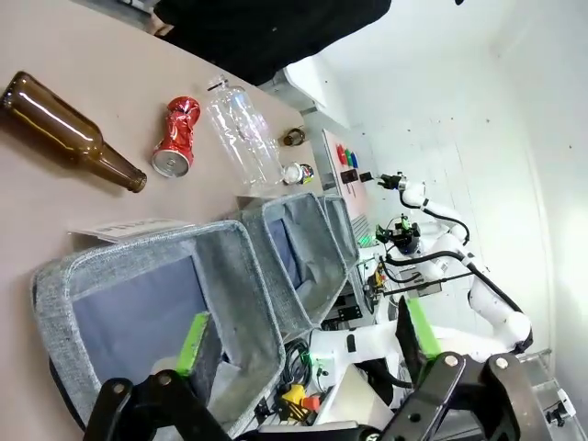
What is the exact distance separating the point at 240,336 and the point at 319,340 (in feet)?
2.05

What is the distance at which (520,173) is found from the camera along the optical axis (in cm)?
292.9

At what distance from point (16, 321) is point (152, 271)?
182 mm

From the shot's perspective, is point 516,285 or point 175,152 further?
point 516,285

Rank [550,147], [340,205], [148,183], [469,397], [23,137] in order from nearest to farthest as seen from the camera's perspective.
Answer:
[469,397] → [23,137] → [148,183] → [340,205] → [550,147]

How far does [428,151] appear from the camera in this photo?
3291 millimetres

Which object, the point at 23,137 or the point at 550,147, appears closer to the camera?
the point at 23,137

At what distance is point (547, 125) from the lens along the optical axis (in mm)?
2275

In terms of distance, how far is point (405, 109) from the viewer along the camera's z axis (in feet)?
10.84

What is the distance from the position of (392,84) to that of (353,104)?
1.655 ft

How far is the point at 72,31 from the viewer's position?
11.82 inches

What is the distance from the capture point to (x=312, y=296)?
27.85 inches

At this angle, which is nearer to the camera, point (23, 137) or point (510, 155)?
point (23, 137)

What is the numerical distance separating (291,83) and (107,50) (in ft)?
3.23

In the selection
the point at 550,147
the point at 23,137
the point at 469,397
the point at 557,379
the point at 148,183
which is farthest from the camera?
the point at 557,379

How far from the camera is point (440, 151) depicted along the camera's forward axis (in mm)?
3243

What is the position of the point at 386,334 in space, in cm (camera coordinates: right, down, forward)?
(28.7, 33.5, 96.1)

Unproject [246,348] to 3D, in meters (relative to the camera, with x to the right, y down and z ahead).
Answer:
(-0.069, 0.182, 0.468)

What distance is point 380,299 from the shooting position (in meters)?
2.55

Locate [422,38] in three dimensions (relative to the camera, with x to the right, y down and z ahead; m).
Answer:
(1.291, -1.884, 2.788)

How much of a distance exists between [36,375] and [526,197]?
3.89m

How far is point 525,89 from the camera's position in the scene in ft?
7.95

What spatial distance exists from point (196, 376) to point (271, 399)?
2.578ft
